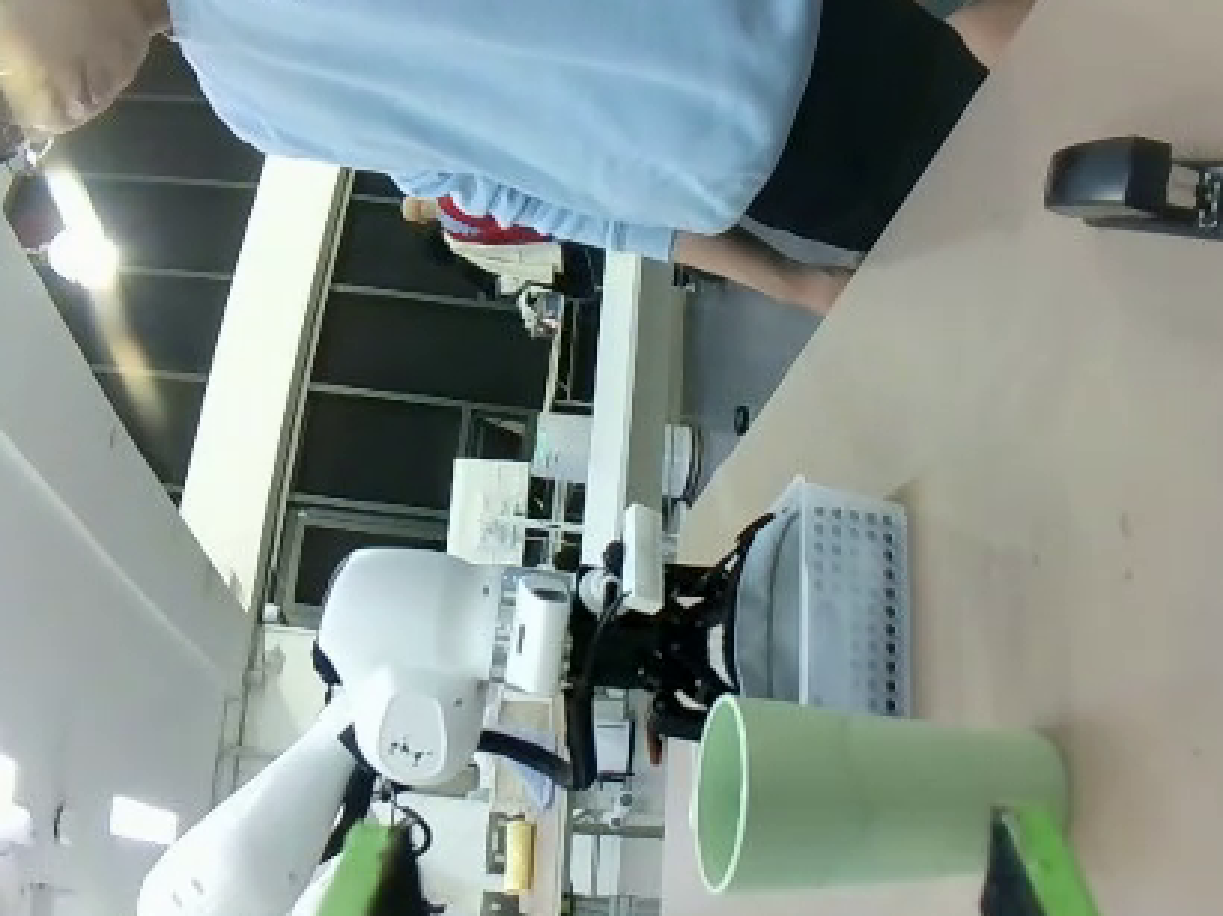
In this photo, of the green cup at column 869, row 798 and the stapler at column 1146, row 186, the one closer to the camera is the stapler.
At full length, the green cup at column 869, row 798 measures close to 18 centimetres.
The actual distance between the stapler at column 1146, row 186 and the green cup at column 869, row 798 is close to 27 centimetres.
